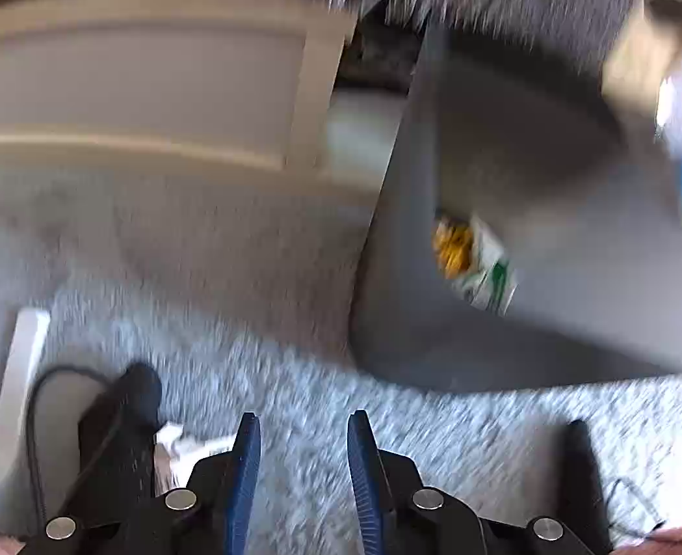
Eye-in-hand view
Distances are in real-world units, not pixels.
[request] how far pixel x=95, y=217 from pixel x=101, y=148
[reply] Estimated: 75 mm.
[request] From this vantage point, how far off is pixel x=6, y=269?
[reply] 303 mm or so.
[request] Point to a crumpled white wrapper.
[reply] x=175, y=444
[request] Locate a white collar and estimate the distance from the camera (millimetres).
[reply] I can't tell, because I don't see any white collar.
